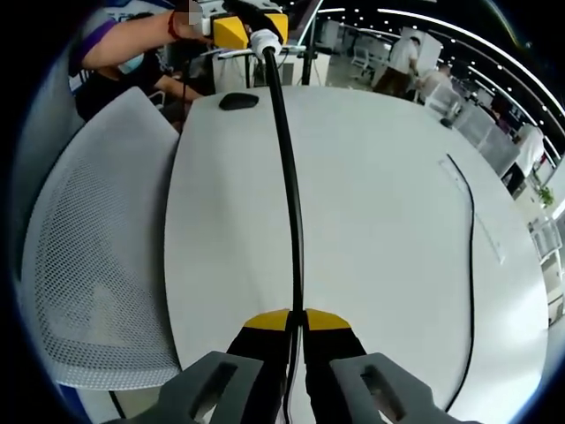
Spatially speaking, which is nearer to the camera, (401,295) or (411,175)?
(401,295)

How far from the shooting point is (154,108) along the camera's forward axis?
9.79 inches

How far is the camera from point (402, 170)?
30.2 cm

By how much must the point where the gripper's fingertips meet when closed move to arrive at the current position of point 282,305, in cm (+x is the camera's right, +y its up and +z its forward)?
(-1.2, -2.1, 4.5)

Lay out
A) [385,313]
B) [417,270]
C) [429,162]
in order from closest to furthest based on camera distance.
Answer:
1. [385,313]
2. [417,270]
3. [429,162]

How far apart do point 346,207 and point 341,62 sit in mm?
5199

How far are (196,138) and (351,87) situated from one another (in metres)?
3.697

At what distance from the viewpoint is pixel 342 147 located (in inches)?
12.59

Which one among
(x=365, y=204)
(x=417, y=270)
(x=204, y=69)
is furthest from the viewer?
(x=204, y=69)

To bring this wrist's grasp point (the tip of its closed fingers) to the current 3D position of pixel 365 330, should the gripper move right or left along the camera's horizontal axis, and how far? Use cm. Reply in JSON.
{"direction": "right", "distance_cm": 7.3}

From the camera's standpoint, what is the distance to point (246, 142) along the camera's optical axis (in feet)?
1.006

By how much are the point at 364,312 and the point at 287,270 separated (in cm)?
9.4

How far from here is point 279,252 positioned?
0.660ft

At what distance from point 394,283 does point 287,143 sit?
192 mm

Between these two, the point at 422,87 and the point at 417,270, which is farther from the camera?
the point at 422,87

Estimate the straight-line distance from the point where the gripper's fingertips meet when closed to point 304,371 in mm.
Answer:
79

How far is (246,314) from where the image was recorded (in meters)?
0.162

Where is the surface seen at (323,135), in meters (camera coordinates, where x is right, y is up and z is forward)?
(0.064, 0.164, 0.336)

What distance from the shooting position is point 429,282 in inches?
7.37

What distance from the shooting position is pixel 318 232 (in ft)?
0.714

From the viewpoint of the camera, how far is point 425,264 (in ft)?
0.660

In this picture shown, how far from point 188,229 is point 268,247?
10.4 cm

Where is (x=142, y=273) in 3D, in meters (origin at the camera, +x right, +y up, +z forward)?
(-0.178, -0.064, 0.167)

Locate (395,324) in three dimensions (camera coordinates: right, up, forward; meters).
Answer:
(0.114, -0.115, 0.160)

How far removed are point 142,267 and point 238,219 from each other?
0.141 m

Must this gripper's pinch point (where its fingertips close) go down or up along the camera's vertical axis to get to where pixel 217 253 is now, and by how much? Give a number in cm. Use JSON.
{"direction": "up", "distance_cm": 2.5}
